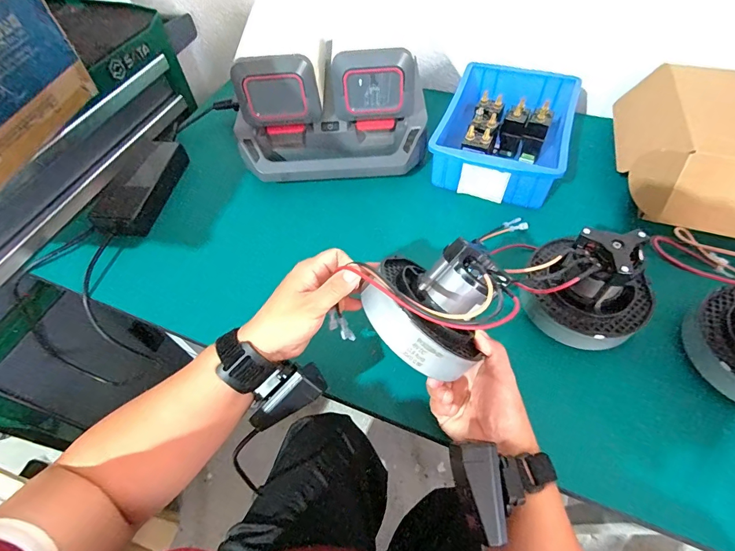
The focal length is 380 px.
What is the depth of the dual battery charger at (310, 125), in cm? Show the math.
Edges: (237, 113), (427, 113)
Real size ~ 27.0 cm
Size in pixels = 427 - 237 = 190 px
Depth = focal length * real size / size in pixels = 380 * 27.0 / 190 = 54.0 cm
